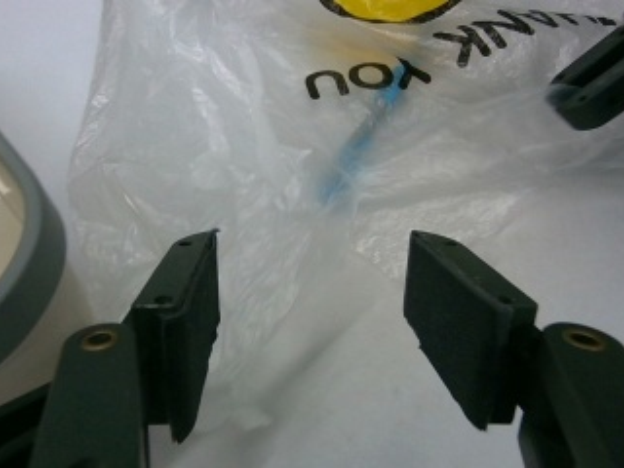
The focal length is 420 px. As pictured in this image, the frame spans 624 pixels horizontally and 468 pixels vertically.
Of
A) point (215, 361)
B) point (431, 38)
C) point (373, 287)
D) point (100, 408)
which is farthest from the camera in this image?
point (431, 38)

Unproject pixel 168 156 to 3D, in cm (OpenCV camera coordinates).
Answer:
(-8.0, -4.3, 23.1)

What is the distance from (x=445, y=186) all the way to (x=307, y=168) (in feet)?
0.246

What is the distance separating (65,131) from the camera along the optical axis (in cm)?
23.7

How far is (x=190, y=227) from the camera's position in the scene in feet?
0.677

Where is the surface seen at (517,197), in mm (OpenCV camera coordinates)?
(108, -19, 233)

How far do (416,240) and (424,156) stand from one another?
6.04 inches

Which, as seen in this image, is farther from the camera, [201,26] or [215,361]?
[201,26]

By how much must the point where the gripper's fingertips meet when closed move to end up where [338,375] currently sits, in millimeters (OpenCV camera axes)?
(10, 49, 58)

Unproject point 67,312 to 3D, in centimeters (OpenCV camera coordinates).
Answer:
(-6.9, 2.2, 11.3)

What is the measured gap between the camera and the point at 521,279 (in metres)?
0.205

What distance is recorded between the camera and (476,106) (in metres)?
0.273

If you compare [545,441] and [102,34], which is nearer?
[545,441]

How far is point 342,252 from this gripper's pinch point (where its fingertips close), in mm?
92

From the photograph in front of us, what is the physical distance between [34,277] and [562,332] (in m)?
0.108

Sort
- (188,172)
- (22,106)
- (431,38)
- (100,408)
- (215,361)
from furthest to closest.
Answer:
(431,38)
(22,106)
(188,172)
(215,361)
(100,408)

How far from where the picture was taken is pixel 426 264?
0.097m

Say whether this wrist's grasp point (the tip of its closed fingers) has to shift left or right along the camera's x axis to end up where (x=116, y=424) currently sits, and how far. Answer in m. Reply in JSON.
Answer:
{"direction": "left", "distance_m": 0.025}

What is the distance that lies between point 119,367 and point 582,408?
63mm

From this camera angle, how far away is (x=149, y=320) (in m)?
0.070

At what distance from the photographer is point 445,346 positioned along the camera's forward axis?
9.0cm

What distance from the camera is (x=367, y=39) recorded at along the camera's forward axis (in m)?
0.293

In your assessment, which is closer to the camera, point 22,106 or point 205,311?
point 205,311

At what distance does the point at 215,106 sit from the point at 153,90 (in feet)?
0.139

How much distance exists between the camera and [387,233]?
0.213m

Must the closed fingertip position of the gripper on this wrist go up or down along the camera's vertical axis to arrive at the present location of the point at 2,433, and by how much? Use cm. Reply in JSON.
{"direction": "down", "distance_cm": 2.2}

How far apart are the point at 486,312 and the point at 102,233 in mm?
183
